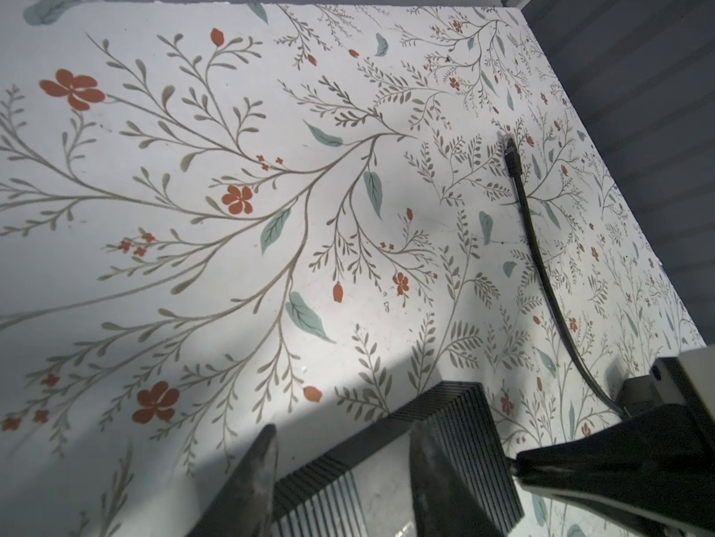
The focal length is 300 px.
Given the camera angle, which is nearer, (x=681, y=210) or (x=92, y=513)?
(x=92, y=513)

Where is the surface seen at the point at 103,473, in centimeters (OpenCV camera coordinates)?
(-8.6, 6.5, 9.7)

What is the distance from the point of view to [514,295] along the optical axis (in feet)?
0.86

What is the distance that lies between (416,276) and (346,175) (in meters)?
0.08

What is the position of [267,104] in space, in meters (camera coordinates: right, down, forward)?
(-0.053, -0.090, 0.175)

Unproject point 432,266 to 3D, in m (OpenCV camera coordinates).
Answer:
(0.052, -0.001, 0.215)

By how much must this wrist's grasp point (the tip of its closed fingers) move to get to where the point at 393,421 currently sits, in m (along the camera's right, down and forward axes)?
(0.023, 0.020, 0.057)

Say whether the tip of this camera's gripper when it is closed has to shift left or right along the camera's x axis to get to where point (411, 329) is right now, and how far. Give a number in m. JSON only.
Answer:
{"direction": "right", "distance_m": 0.038}

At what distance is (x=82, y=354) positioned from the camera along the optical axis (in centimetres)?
10.2

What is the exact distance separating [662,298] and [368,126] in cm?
52.9

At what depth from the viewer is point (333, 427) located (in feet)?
0.48

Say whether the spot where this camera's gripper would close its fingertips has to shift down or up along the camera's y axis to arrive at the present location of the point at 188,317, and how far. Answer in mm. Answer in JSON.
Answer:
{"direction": "up", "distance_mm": 32}

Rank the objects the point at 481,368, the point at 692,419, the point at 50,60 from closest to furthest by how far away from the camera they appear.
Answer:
the point at 50,60 → the point at 692,419 → the point at 481,368

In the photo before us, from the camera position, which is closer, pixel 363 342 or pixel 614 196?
pixel 363 342

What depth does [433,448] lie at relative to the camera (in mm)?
82

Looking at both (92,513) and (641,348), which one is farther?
(641,348)

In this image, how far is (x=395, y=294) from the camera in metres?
0.19

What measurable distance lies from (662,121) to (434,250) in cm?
51.6

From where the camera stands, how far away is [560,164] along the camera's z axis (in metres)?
0.40

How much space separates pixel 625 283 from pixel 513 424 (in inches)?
12.43

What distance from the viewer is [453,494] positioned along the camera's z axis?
67 mm

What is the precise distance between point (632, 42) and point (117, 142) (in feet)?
2.16

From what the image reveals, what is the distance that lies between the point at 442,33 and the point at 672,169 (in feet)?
1.46

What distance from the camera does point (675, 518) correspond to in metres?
0.13

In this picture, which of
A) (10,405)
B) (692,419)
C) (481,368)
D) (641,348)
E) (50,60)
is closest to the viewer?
(10,405)

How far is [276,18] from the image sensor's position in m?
0.20

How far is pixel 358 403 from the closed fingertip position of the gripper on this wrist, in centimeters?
6.4
